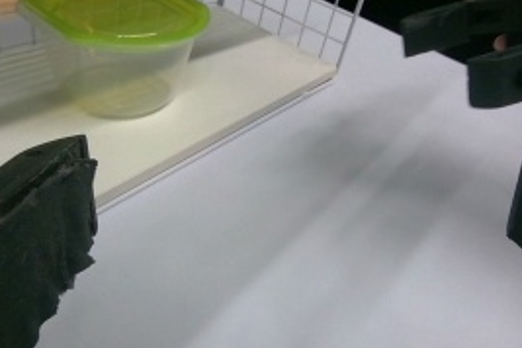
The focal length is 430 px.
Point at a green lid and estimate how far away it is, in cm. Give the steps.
Position in the image: (114, 42)
Edges: (21, 3), (209, 17)
Size in the image = sqrt((209 - 21)^2 + (17 - 3)^2) = 189 px
Real size: about 10.6 cm
Distance = focal length * real size / size in the image = 430 * 10.6 / 189 = 24.1 cm
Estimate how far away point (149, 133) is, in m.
0.266
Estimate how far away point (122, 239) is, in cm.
21.6
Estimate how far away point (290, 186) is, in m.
0.276
